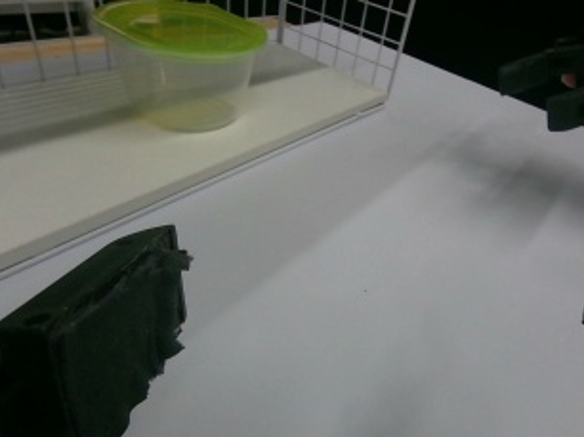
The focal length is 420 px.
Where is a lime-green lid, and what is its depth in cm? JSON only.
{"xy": [186, 31], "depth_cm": 29.7}
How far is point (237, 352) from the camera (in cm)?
18.5
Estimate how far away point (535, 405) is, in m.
0.195
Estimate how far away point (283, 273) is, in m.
0.227
